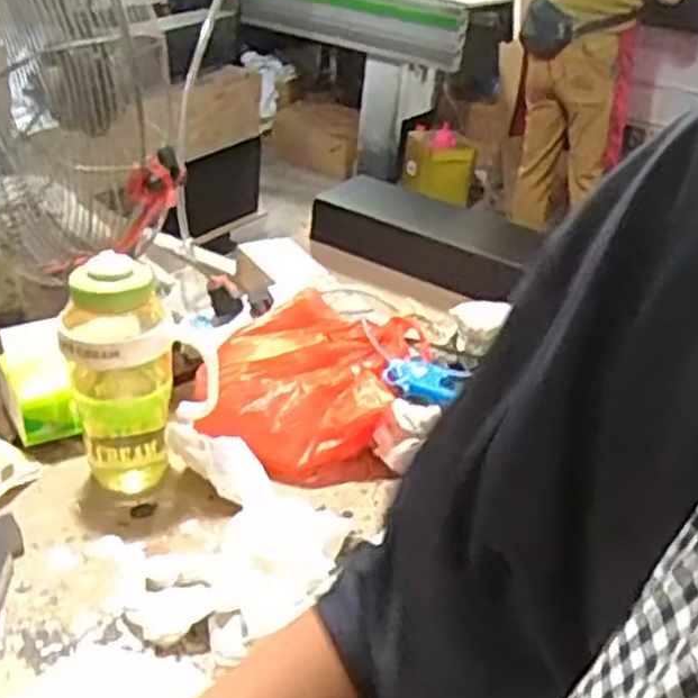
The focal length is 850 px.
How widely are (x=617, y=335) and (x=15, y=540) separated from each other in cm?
62.1

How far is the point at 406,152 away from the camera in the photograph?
107.23 inches

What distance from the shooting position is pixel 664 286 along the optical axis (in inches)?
9.72

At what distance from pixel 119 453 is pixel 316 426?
196 millimetres

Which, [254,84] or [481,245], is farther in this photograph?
[481,245]

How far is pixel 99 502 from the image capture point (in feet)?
2.65

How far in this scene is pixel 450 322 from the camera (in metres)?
1.03

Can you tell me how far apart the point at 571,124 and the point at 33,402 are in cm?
174.5

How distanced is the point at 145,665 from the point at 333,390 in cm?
33.4

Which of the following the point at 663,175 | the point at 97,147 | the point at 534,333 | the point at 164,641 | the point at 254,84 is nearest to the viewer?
the point at 663,175

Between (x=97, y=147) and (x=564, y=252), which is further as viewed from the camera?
(x=97, y=147)

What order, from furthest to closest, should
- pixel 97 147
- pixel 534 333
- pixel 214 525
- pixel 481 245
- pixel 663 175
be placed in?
pixel 481 245 > pixel 97 147 > pixel 214 525 > pixel 534 333 > pixel 663 175

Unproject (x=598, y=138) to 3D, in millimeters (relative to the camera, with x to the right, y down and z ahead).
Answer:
(636, -535, 2233)

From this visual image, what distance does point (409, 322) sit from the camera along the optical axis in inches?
37.34

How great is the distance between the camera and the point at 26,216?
39.86 inches

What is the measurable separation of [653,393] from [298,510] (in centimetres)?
56.2

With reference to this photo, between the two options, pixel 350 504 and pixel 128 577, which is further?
pixel 350 504

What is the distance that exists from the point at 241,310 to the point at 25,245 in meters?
0.29

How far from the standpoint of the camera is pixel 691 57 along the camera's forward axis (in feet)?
7.58

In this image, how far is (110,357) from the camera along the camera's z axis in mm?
732

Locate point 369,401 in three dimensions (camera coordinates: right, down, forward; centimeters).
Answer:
(1.9, 5.2, 83.6)

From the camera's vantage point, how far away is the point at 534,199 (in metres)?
2.36

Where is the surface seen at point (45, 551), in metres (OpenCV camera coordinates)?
(-0.270, 0.180, 0.742)
